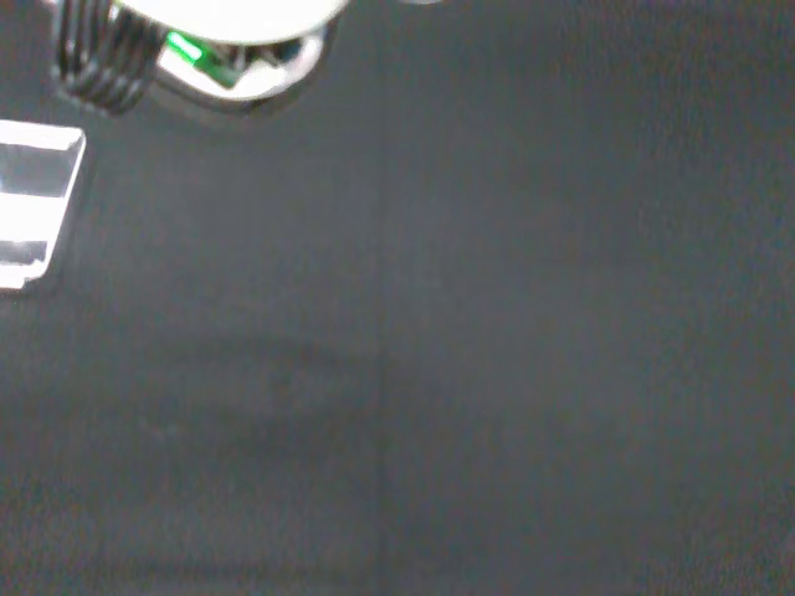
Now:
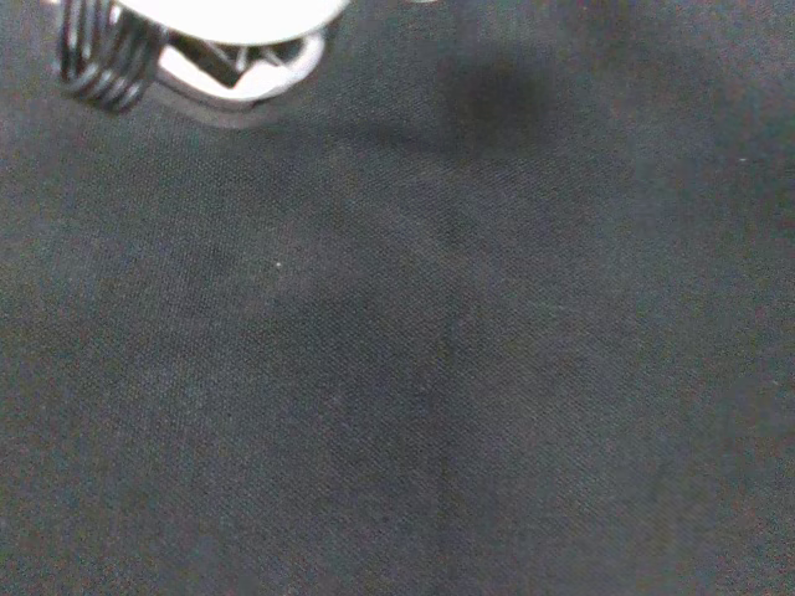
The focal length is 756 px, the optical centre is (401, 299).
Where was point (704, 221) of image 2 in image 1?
[493, 359]
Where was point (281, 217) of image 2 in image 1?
[312, 365]
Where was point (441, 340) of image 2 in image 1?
[383, 413]
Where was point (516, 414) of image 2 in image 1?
[416, 441]
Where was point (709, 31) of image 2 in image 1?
[495, 276]
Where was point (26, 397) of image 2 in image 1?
[214, 443]
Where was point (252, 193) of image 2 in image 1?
[299, 355]
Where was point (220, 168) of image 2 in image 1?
[285, 345]
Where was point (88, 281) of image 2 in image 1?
[234, 395]
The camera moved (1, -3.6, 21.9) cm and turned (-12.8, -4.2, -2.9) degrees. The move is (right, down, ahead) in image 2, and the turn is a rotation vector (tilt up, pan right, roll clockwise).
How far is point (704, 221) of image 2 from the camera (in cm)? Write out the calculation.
Same point in image 1: (493, 359)
Lens distortion: small
Without the rotation = (493, 359) rotated by (12.8, 4.2, 2.9) degrees = (552, 195)
Shift in x = 552 - 704 = -152 px
Pixels from centre = 552 - 401 = 151 px
Depth = (focal length * move right - pixels from centre * move ahead) / shift = (756 * 1 - 151 * 21.9) / (-152) = (756 - 3306.9) / (-152) = -2550.9 / (-152) = 16.8 cm
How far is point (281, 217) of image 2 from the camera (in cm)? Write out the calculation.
Same point in image 1: (312, 365)
Lens distortion: small
Without the rotation = (312, 365) rotated by (12.8, 4.2, 2.9) degrees = (369, 192)
Shift in x = 369 - 281 = 88 px
Pixels from centre = 369 - 401 = -32 px
Depth = (focal length * move right - pixels from centre * move ahead) / shift = (756 * 1 - (-32) * 21.9) / 88 = (756 - (-700.8)) / 88 = 1456.8 / 88 = 16.6 cm
